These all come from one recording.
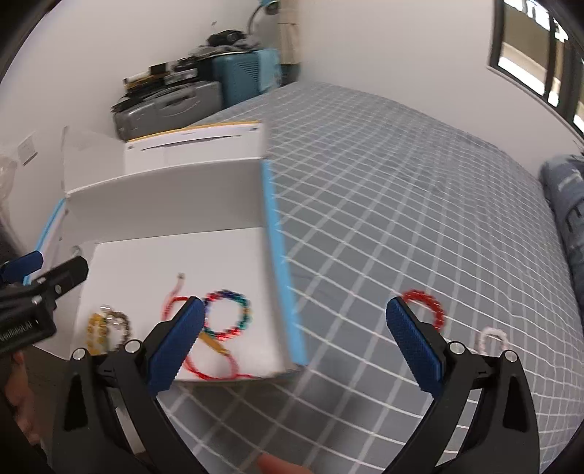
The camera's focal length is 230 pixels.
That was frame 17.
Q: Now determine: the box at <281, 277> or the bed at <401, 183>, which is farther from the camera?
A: the bed
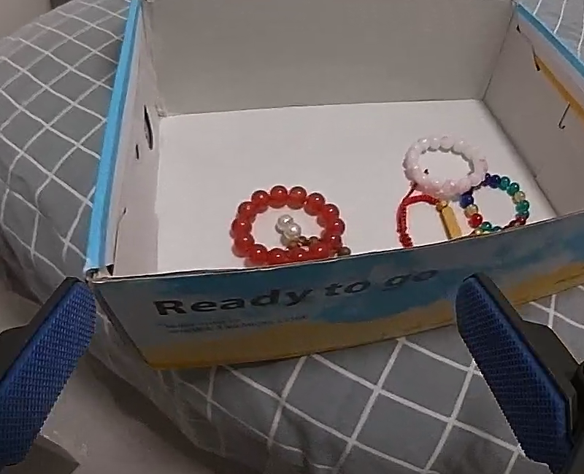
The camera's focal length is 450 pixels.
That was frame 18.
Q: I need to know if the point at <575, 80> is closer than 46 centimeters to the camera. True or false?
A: true
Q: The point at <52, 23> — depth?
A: 46.6 centimeters
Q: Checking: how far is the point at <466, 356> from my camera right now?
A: 27.0 centimeters
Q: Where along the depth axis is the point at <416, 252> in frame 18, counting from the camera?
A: 18.1 centimeters
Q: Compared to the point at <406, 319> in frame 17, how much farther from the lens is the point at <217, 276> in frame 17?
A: 19.5 centimeters
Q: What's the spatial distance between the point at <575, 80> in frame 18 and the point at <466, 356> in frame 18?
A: 22.6 centimeters
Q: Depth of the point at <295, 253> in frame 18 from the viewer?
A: 30.0 centimeters
